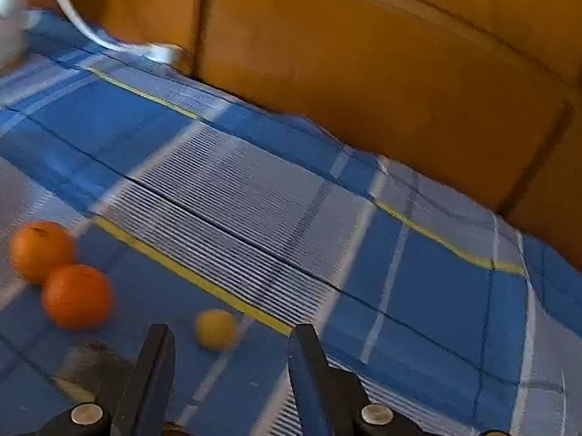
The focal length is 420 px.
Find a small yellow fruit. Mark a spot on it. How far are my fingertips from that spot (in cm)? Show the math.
Where the fingertips would meet: at (234, 339), depth ≈ 12.9 cm
Small yellow fruit: at (214, 327), depth ≈ 23.4 cm
Forward = object depth - fingertip depth = 23.4 - 12.9 = 10.5 cm
Right of the fingertips ≈ -1.0 cm
Down from the fingertips ≈ 2.2 cm
Straight-line distance = √(forward² + right² + down²) = √(10.5² + (-1.0)² + 2.2²) = 10.8 cm
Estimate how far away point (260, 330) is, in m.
0.25
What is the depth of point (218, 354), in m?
0.24
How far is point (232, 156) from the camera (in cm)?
36.3
